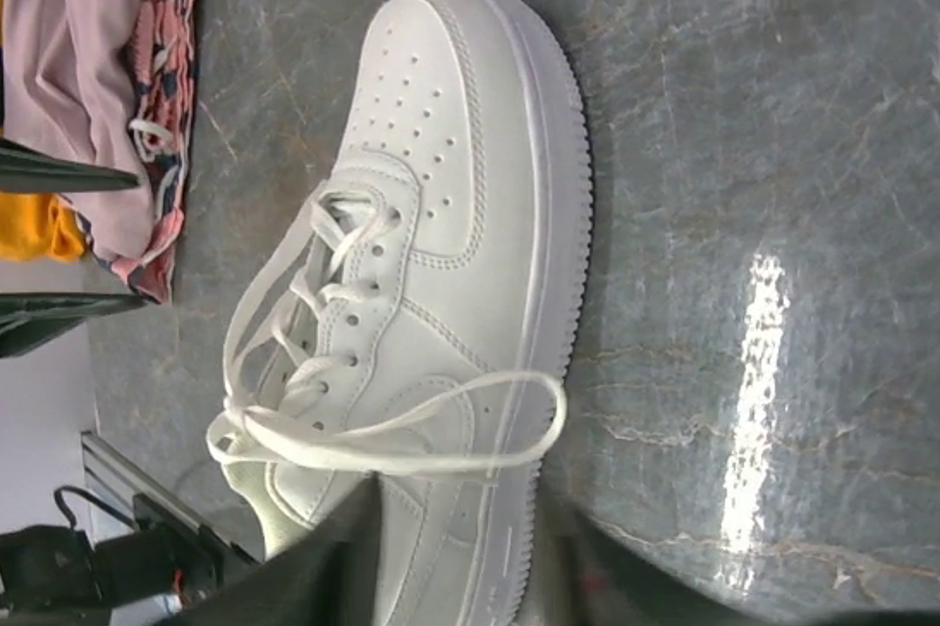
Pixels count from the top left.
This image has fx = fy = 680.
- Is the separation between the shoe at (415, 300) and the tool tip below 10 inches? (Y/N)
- Y
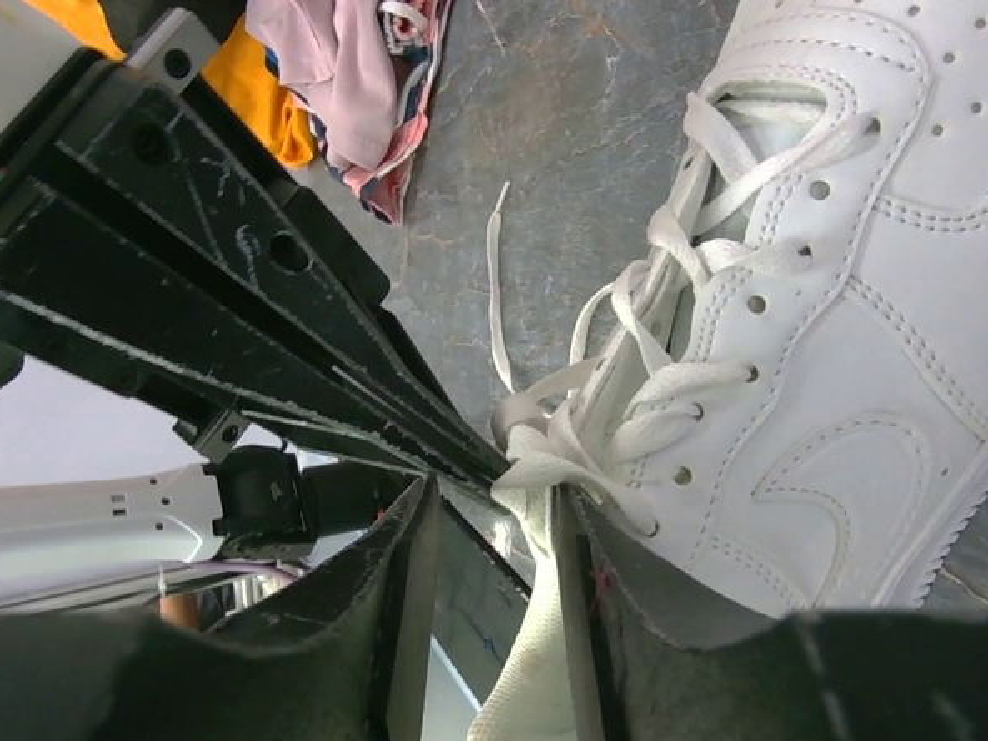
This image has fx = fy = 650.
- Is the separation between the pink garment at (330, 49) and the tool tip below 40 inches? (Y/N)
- Y
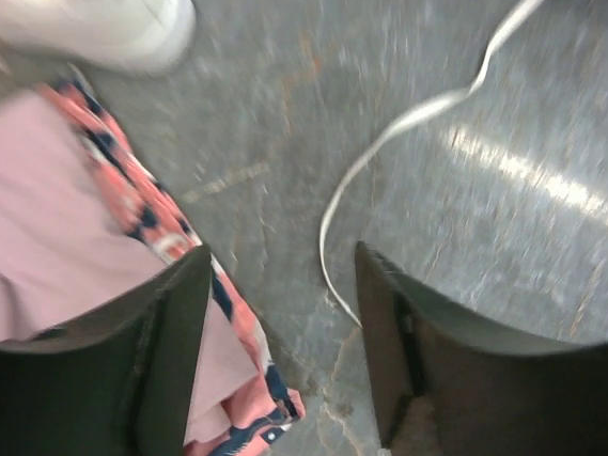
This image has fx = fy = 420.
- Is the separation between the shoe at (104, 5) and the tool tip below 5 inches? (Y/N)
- N
